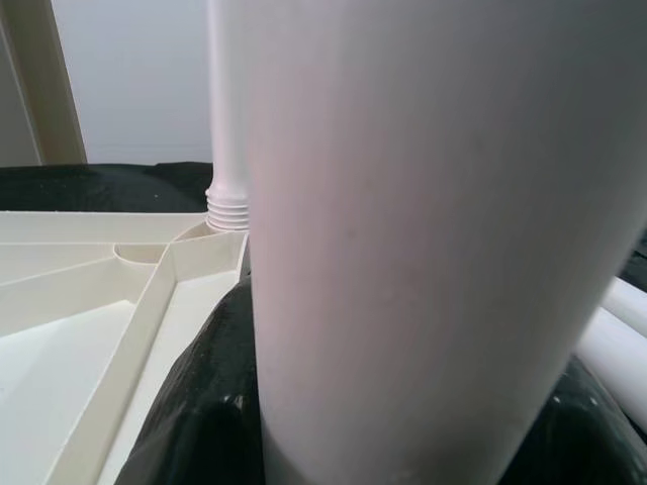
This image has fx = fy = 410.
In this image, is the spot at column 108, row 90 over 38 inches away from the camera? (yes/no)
No

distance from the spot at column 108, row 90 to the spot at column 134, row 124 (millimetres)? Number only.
44

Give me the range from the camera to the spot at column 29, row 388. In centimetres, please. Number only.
21.3

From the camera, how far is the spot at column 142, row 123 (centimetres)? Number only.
47.7

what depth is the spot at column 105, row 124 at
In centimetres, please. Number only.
47.2

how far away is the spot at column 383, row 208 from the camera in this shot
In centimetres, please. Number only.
4.7

